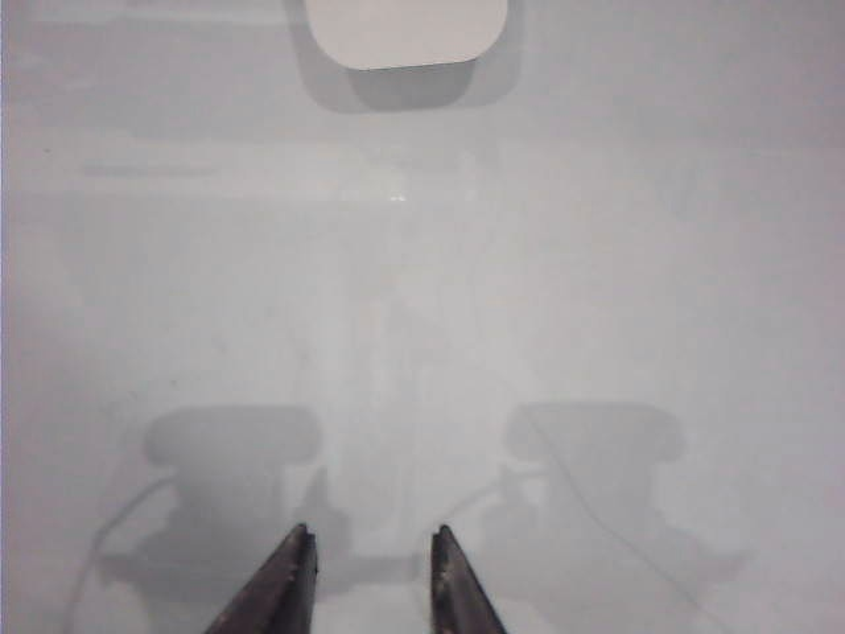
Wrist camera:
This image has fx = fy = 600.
<question>Range to the whiteboard eraser at 405,33? Use millimeters. No need to be exact.</question>
<answer>186 millimetres</answer>
<question>What is the vertical displacement of the whiteboard eraser at 405,33 from the gripper axis in the gripper's own frame? Use millimeters. No need to be exact.</question>
<answer>58 millimetres up</answer>
